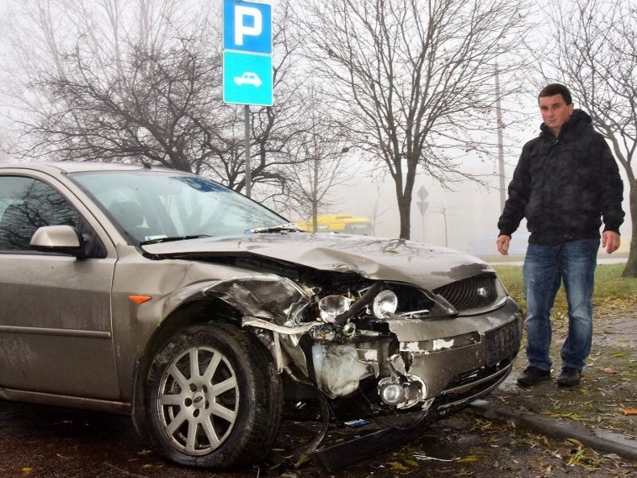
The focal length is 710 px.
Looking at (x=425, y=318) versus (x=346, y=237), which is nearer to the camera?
(x=425, y=318)

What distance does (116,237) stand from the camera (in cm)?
363

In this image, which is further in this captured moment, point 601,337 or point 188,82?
point 188,82

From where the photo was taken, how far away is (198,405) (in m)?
3.22

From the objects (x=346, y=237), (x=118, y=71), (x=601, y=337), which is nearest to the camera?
(x=346, y=237)

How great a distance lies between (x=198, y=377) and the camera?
323 cm

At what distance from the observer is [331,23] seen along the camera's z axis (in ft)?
34.8

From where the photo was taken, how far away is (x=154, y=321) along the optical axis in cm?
335

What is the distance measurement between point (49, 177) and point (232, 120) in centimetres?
778

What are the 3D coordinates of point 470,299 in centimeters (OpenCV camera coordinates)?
(77, 30, 359)

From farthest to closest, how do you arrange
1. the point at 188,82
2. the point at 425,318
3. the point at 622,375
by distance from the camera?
1. the point at 188,82
2. the point at 622,375
3. the point at 425,318

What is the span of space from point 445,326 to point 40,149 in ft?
33.4

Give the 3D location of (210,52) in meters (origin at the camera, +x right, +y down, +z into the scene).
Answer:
(-2.16, -3.74, 14.10)

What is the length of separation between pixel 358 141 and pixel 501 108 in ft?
7.42

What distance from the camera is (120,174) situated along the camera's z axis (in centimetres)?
428

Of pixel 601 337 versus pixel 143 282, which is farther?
pixel 601 337

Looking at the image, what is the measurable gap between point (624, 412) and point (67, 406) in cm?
303

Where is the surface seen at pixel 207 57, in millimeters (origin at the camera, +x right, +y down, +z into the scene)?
(-1858, -3034, 11757)

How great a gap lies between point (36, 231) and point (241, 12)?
4061mm

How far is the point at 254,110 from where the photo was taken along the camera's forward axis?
11610 millimetres

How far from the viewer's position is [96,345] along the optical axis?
139 inches

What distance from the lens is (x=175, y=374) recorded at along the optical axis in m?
3.29

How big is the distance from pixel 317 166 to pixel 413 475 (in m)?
13.2
